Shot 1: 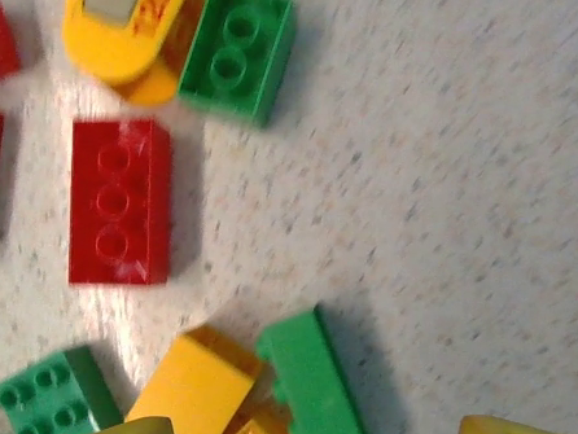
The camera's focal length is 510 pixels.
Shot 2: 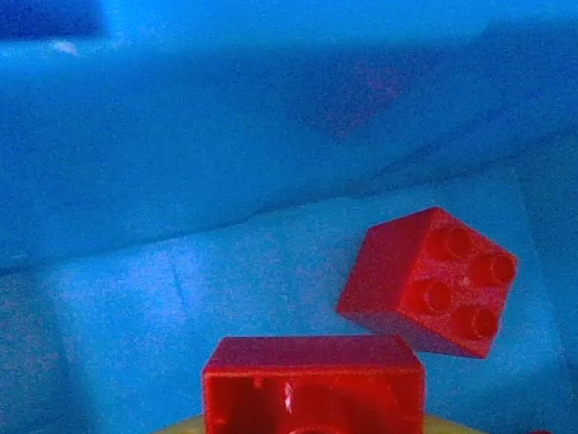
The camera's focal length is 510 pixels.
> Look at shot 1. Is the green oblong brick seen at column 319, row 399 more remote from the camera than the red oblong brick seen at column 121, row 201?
No
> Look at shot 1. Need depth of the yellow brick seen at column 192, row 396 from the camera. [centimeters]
Looks like 17 cm.
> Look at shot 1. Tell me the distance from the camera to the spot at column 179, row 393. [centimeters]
Its depth is about 17 cm.
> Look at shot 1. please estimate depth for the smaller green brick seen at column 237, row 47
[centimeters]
Maybe 19 cm.
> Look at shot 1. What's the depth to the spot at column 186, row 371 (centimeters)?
It's about 17 cm away.
